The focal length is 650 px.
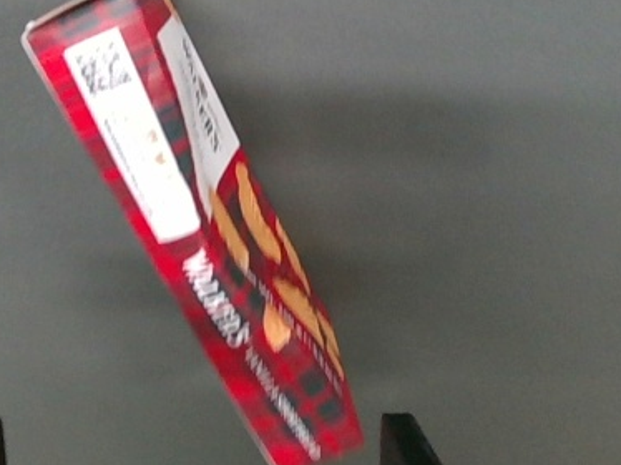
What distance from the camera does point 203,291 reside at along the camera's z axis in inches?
9.37

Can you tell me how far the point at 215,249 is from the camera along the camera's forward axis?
0.237 m

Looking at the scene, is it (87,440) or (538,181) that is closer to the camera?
(538,181)

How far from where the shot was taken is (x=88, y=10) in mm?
195

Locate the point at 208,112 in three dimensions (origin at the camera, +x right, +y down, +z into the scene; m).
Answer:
(-0.046, -0.054, 0.282)

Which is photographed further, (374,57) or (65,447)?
(65,447)

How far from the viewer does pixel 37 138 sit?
312 millimetres

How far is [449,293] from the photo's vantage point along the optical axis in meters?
0.376

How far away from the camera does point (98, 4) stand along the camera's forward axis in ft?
0.641

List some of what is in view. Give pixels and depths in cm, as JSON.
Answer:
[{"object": "red cookie box", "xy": [198, 246], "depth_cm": 23.0}]

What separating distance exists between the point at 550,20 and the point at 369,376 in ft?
0.712

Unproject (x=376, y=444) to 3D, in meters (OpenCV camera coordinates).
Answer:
(0.040, 0.133, 0.417)

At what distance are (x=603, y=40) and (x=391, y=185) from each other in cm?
12.2

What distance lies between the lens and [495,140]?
340 millimetres

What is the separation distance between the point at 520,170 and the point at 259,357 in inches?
6.99

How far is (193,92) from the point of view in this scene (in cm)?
25.7

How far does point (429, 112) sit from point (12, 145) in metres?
0.212

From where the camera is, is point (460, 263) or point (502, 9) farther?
point (460, 263)
